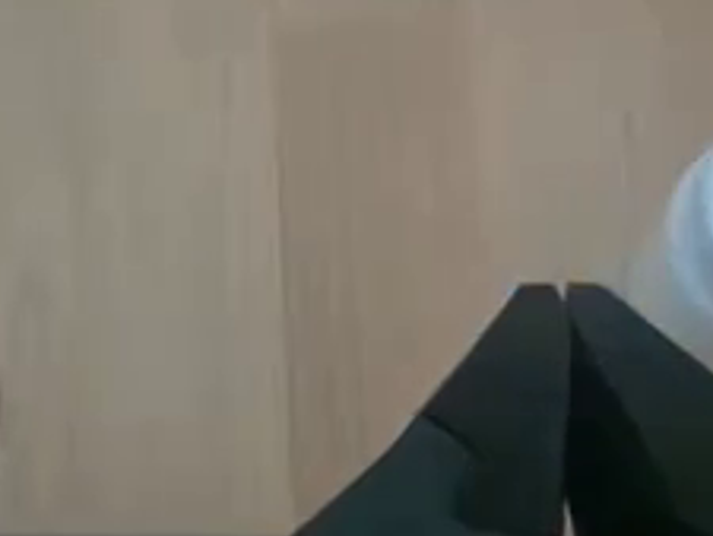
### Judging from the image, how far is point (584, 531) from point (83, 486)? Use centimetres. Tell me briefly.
Straight line: 16.0 cm.

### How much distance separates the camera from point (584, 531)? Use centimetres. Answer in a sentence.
I'd estimate 9.2 cm.

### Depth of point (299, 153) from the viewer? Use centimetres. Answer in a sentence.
The camera is 24.4 cm from point (299, 153).

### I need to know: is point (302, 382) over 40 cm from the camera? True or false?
false

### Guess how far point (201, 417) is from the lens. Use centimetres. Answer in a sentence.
That's 23.1 cm.

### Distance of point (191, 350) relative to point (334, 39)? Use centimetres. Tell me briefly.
approx 8.1 cm

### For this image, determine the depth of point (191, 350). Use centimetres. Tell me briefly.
Maybe 23.5 cm.

